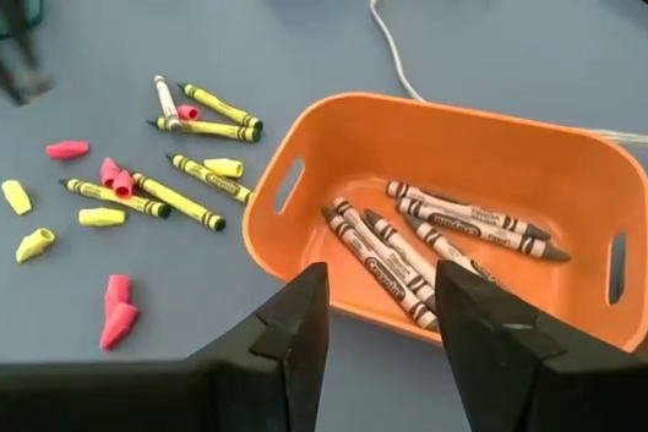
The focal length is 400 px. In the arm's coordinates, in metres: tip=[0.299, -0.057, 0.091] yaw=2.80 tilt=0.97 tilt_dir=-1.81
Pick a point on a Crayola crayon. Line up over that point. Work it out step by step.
Crayola crayon: at (150, 185)
Going straight down, the gripper lands at: (394, 374)
Offset right in the image ≈ -0.150 m
Offset up in the image ≈ 0.118 m
Image right, in the arm's axes = (cos(yaw), sin(yaw)) = (cos(2.80), sin(2.80)) = (-0.942, 0.335)
Image up, in the arm's axes = (-sin(yaw), cos(yaw)) = (-0.335, -0.942)
Move = offset right × image right + offset up × image up = -0.150 × (-0.942, 0.335) + 0.118 × (-0.335, -0.942) = (0.102, -0.161) m
Target = tip + move = (0.299, -0.057) + (0.102, -0.161) = (0.401, -0.218) m
Length of the move = √(0.102² + (-0.161)²) = 0.191 m
Already lined up (within 0.02 m)? 0.191 ≥ 0.02, so no
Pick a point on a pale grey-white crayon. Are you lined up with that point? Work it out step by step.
Pale grey-white crayon: at (524, 244)
Going straight down, the gripper lands at: (394, 374)
Offset right in the image ≈ 0.071 m
Offset up in the image ≈ 0.061 m
Image right, in the arm's axes = (cos(yaw), sin(yaw)) = (cos(2.80), sin(2.80)) = (-0.942, 0.335)
Image up, in the arm's axes = (-sin(yaw), cos(yaw)) = (-0.335, -0.942)
Move = offset right × image right + offset up × image up = 0.071 × (-0.942, 0.335) + 0.061 × (-0.335, -0.942) = (-0.087, -0.034) m
Target = tip + move = (0.299, -0.057) + (-0.087, -0.034) = (0.212, -0.091) m
Length of the move = √((-0.087)² + (-0.034)²) = 0.093 m
Lined up (within 0.02 m)? 0.093 ≥ 0.02, so no
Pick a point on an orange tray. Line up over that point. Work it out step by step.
Orange tray: at (531, 169)
Going straight down, the gripper lands at: (394, 374)
Offset right in the image ≈ 0.074 m
Offset up in the image ≈ 0.088 m
Image right, in the arm's axes = (cos(yaw), sin(yaw)) = (cos(2.80), sin(2.80)) = (-0.942, 0.335)
Image up, in the arm's axes = (-sin(yaw), cos(yaw)) = (-0.335, -0.942)
Move = offset right × image right + offset up × image up = 0.074 × (-0.942, 0.335) + 0.088 × (-0.335, -0.942) = (-0.099, -0.058) m
Target = tip + move = (0.299, -0.057) + (-0.099, -0.058) = (0.200, -0.115) m
Length of the move = √((-0.099)² + (-0.058)²) = 0.115 m
Already lined up (within 0.02 m)? 0.115 ≥ 0.02, so no
